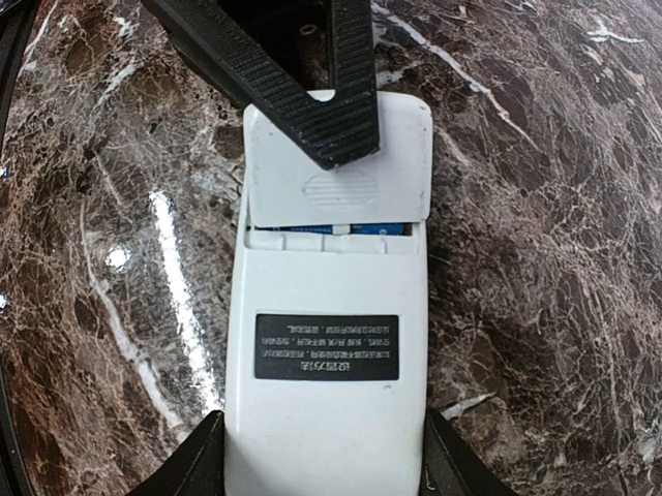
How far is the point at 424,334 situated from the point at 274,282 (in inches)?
1.65

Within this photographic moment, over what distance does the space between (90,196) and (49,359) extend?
0.067m

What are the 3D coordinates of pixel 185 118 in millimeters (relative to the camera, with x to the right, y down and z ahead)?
(-55, -53, 130)

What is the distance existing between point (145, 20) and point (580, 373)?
0.859ft

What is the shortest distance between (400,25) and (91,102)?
0.152 metres

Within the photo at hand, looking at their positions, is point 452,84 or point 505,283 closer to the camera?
point 505,283

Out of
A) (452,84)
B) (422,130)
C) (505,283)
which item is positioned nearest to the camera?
(422,130)

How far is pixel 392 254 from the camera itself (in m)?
0.095

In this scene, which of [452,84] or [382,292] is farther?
[452,84]

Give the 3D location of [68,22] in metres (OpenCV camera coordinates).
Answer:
(-0.169, -0.151, 0.161)

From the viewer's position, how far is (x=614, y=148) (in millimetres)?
122

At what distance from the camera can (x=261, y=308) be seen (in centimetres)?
9.1

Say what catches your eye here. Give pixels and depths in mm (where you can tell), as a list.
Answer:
- small white cover (336, 177)
- dark blue batteries (331, 228): 96 mm
- white remote control (327, 394): 84 mm

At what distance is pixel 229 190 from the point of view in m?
0.120

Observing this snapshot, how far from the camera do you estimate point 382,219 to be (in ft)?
0.311

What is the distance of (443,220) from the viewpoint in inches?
4.51

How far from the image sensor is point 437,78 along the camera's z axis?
0.132 metres

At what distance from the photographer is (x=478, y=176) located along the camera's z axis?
11.9 cm
